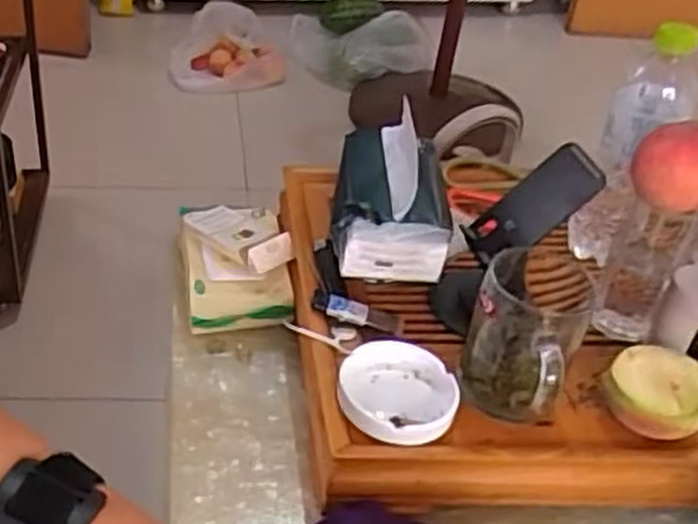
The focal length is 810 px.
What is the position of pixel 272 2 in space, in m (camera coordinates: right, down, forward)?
(-0.223, -0.759, 2.343)

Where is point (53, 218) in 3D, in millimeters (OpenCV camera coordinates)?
(-586, -86, 1540)

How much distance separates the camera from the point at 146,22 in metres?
2.215

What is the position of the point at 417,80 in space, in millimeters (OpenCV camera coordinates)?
(163, -455, 2075)

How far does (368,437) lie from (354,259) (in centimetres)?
16.4

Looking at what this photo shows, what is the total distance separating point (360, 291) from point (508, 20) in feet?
6.665

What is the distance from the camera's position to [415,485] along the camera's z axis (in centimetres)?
62.5

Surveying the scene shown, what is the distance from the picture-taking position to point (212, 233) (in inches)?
30.98

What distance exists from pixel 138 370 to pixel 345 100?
0.890 meters

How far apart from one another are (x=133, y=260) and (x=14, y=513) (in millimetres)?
1288

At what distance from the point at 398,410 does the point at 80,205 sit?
107.0 centimetres

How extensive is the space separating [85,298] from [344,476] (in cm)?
109.4

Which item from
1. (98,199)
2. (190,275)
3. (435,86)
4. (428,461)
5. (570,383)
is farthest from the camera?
(435,86)

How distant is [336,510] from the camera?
0.614 metres

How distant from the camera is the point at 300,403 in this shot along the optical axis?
731 mm

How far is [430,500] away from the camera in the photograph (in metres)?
0.640

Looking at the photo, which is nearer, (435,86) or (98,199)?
(98,199)

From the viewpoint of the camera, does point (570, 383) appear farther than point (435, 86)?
No

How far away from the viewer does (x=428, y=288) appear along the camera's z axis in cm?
75.5

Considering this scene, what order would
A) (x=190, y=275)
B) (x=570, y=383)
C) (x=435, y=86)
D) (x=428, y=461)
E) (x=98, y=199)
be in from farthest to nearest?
(x=435, y=86)
(x=98, y=199)
(x=190, y=275)
(x=570, y=383)
(x=428, y=461)

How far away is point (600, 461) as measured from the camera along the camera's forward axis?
632 mm

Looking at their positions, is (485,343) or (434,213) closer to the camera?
(485,343)

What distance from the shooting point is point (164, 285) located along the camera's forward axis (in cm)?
153.1
